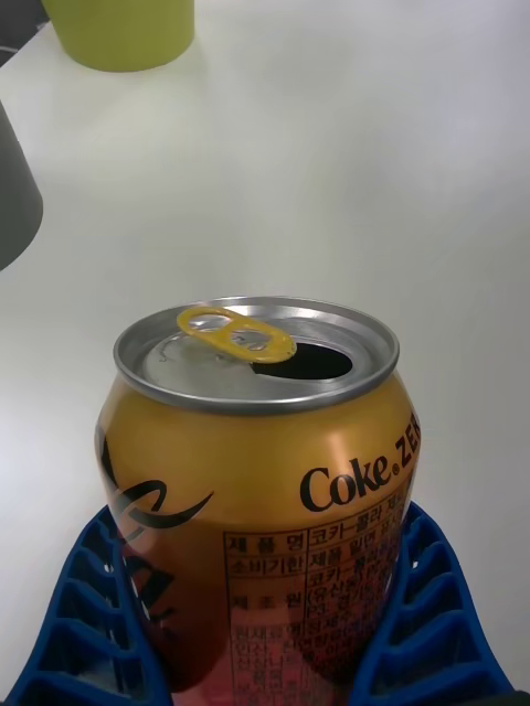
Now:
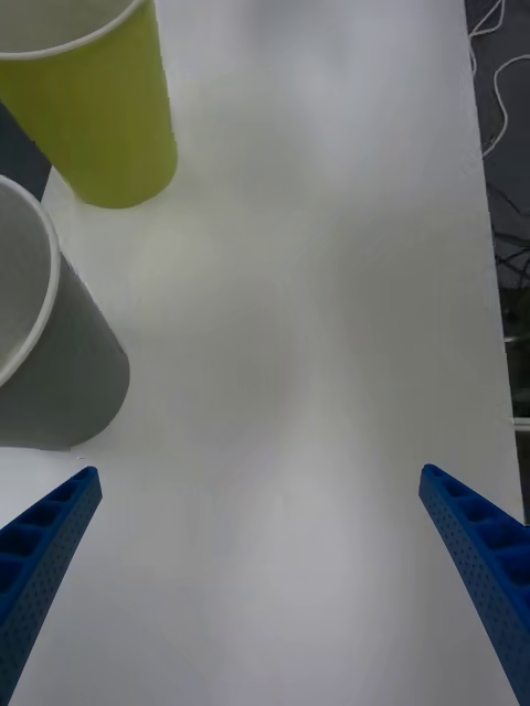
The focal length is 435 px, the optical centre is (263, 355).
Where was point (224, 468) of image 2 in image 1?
[107, 371]
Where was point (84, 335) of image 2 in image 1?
out of view
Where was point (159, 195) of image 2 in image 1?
[156, 70]
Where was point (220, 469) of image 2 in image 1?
[100, 371]
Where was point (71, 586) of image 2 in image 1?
out of view
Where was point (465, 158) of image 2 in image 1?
out of view
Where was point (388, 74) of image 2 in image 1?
[462, 17]
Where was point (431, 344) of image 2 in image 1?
[445, 291]
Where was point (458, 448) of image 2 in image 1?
[454, 432]
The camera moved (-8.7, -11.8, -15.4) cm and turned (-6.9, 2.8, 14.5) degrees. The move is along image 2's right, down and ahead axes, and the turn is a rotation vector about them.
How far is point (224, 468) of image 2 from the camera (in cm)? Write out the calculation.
Match in image 1: (107, 371)
Lens distortion: small
Without the rotation = (107, 371) rotated by (6.9, -2.8, -14.5) degrees = (86, 361)
Shift in x = 86 - 224 = -138 px
Pixels from centre = 86 - 263 = -177 px
Depth = (focal length * move right - pixels from centre * move ahead) / shift = (435 * (-8.7) - (-177) * (-15.4)) / (-138) = (-3784.5 - 2725.8) / (-138) = -6510.3 / (-138) = 47.2 cm
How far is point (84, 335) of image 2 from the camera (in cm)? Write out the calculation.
Match in image 1: out of view, so can't triangulate
Estimated depth ≈ 35.1 cm
